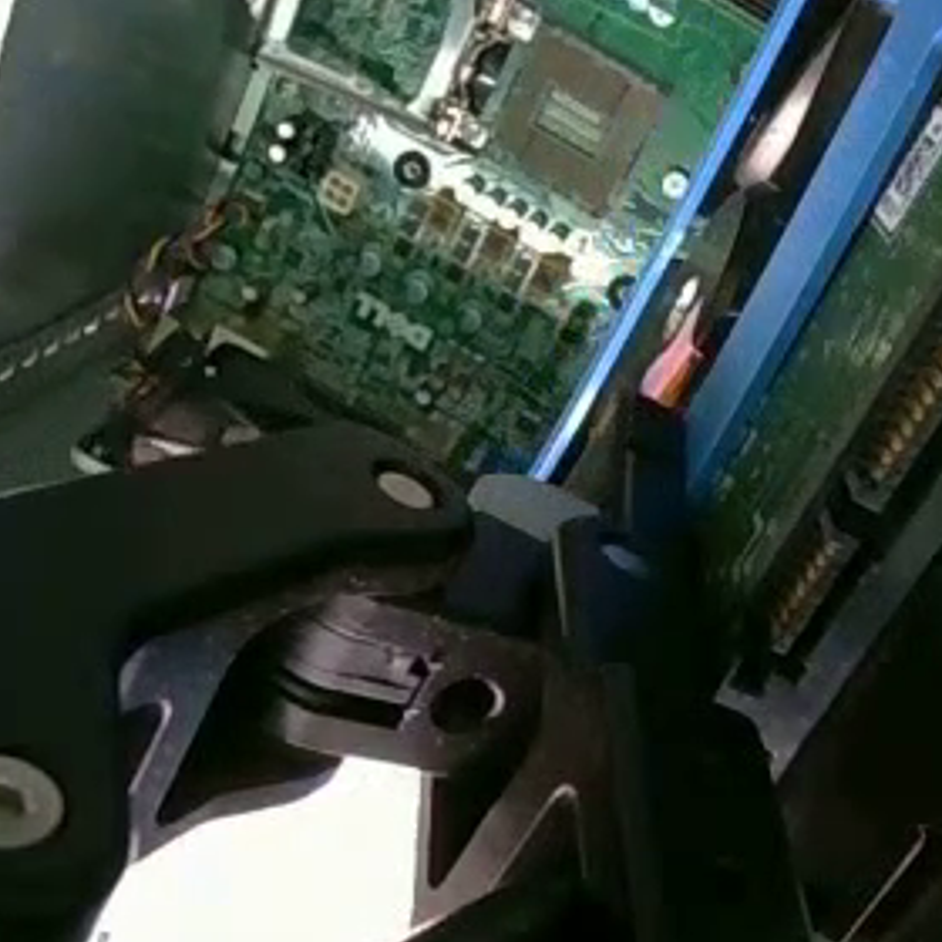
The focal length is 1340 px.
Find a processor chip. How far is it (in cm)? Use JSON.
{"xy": [576, 116], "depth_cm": 39.1}
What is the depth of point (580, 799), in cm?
9.4
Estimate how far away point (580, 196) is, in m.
0.402
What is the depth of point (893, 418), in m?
0.115
